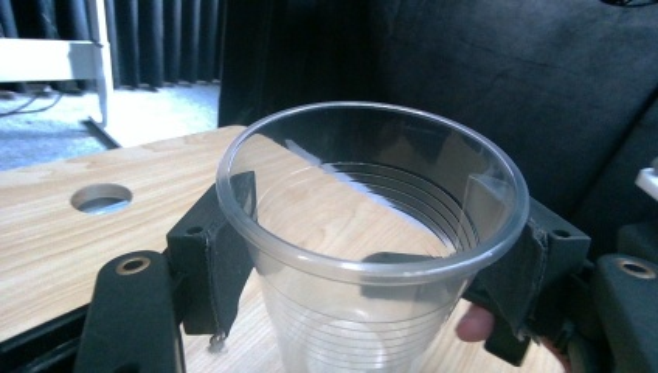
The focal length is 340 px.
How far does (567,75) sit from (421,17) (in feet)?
1.530

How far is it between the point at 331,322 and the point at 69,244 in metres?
0.286

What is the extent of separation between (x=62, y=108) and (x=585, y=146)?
7.066 feet

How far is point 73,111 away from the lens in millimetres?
1647

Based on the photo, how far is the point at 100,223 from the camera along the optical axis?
11.68 inches

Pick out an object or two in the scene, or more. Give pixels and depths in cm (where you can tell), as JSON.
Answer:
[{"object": "clear plastic cup", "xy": [365, 233]}, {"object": "wooden desk", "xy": [47, 249], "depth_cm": 26.0}]

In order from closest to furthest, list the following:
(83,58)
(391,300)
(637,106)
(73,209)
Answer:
(391,300), (73,209), (637,106), (83,58)

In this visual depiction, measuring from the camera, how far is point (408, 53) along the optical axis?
1.150 metres

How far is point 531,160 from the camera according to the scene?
982 mm

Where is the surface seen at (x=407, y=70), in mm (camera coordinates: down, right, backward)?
(-404, 272, -1171)

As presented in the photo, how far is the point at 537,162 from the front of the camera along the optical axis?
3.187 feet

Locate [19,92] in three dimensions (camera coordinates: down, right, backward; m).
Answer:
(-0.468, -1.536, -1.661)

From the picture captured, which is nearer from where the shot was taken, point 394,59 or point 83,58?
point 394,59

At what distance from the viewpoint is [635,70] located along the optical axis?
775 millimetres

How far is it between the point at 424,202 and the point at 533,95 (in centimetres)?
101.3

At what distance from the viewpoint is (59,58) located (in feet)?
4.378

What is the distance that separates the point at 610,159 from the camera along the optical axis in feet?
2.754

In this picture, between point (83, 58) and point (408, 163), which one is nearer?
point (408, 163)
